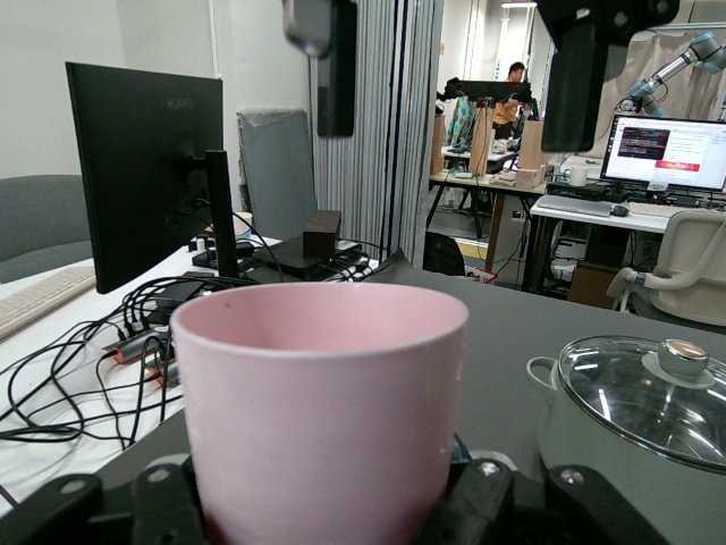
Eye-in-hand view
Q: Which sits in front relative to the camera, the surface at column 323, row 527 or the surface at column 270, row 154? Use a full sentence.
A: Between the surface at column 270, row 154 and the surface at column 323, row 527, the nearer to the camera turns out to be the surface at column 323, row 527.
Q: Find the distance between the surface at column 378, row 312 and the camera. (Unit: centimetres) Use a full sentence.
A: From the viewpoint of this photo, the surface at column 378, row 312 is 14.1 centimeters away.
Q: Which sits in front relative to the camera, the surface at column 447, row 466 or the surface at column 280, row 97? Use a full sentence.
A: Of the surface at column 280, row 97 and the surface at column 447, row 466, the one nearer the lens is the surface at column 447, row 466.
